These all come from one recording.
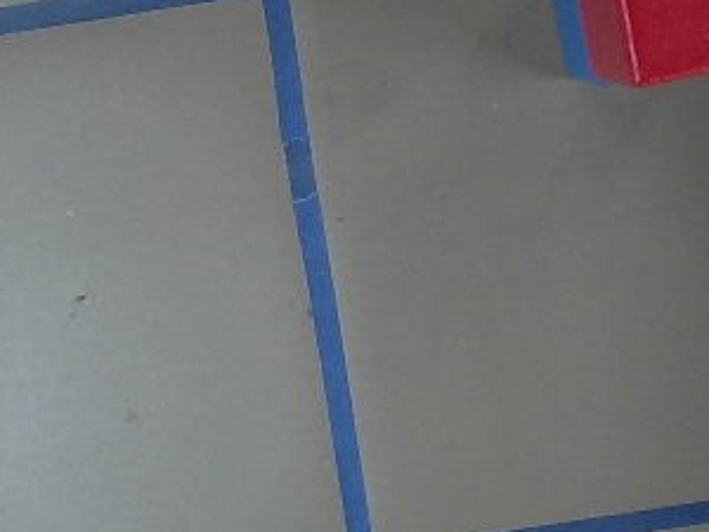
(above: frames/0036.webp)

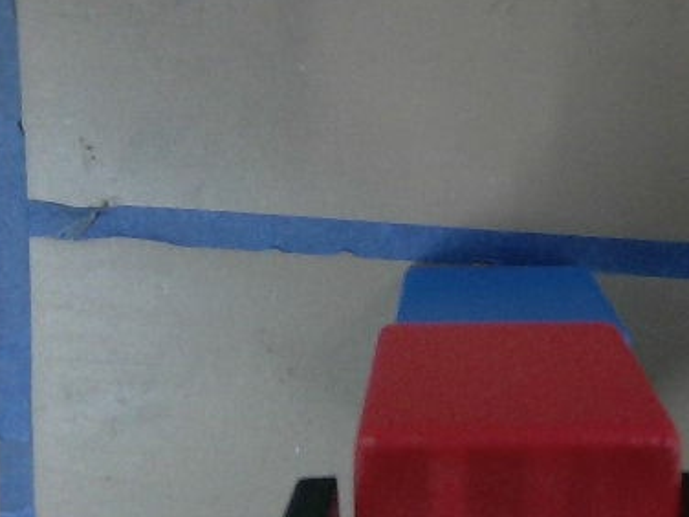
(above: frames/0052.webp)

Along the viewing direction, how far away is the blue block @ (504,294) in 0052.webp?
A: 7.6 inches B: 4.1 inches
A

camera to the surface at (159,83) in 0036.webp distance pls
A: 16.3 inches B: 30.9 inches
A

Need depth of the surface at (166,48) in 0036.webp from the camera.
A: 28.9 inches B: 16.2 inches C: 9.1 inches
B

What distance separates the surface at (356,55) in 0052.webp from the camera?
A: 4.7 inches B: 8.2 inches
B

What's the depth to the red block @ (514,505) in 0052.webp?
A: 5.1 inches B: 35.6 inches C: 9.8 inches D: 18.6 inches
A

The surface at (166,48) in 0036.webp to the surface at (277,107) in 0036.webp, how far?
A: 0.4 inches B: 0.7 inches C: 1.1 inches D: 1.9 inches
D

